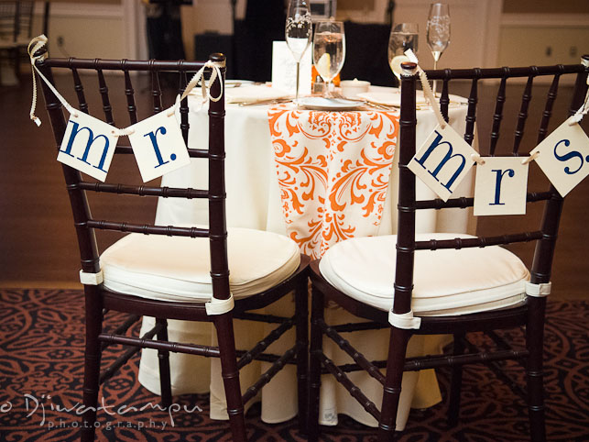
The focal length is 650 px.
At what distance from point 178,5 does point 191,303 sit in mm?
6054

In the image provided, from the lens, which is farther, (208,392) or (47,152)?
(47,152)

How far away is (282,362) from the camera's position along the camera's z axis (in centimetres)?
150

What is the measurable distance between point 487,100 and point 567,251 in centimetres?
404

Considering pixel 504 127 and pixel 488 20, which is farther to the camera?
pixel 488 20

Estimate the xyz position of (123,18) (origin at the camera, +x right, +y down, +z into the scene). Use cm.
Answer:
(-209, -246, 791)

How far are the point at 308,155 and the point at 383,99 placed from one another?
308mm

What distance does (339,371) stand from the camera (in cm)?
147

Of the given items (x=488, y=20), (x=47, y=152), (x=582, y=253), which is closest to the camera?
(x=582, y=253)

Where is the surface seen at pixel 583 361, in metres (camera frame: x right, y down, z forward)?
(0.89, 0.43, 1.99)

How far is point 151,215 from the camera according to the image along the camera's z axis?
321 cm

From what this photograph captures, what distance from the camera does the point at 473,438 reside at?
164 centimetres

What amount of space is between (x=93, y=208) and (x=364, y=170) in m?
2.15

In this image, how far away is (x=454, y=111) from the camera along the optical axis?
1623 mm

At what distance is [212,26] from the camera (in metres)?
8.11

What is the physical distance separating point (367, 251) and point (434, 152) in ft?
1.30

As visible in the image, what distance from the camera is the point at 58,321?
2.17 meters

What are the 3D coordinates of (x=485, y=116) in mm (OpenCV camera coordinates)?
(1689, -930, 5765)

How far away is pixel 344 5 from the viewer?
8.15m

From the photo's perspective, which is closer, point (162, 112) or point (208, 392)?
point (162, 112)

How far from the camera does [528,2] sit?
25.8 ft

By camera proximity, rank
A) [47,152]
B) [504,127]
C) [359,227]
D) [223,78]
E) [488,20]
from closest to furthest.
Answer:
1. [223,78]
2. [359,227]
3. [47,152]
4. [504,127]
5. [488,20]

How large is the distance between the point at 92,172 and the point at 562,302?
186 cm
